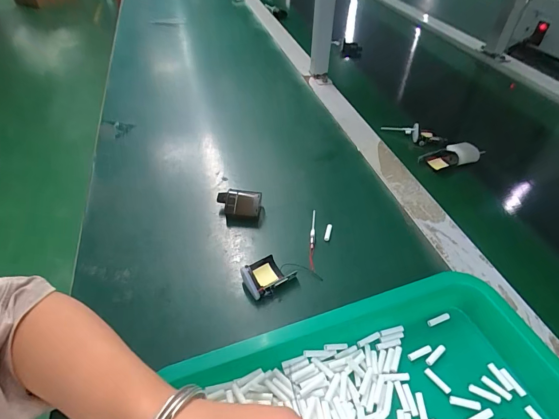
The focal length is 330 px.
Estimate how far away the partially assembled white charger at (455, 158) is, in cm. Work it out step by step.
Opposite edges: (417, 161), (478, 148)
Real size: about 9.5 cm
Apparent size = sqrt((478 - 417)^2 + (161 - 148)^2) = 62 px
Distance = focal length * real size / apparent size = 330 * 9.5 / 62 = 50.6 cm
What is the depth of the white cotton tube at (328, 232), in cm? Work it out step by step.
Opposite edges: (330, 223), (326, 241)
Real size: about 2.2 cm
Apparent size = sqrt((330 - 326)^2 + (241 - 223)^2) = 18 px
Distance = focal length * real size / apparent size = 330 * 2.2 / 18 = 40.3 cm
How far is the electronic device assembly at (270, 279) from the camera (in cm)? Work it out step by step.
Opposite edges: (252, 298), (296, 271)
Real size: about 5.4 cm
Apparent size = sqrt((296 - 252)^2 + (298 - 271)^2) = 52 px
Distance = focal length * real size / apparent size = 330 * 5.4 / 52 = 34.3 cm
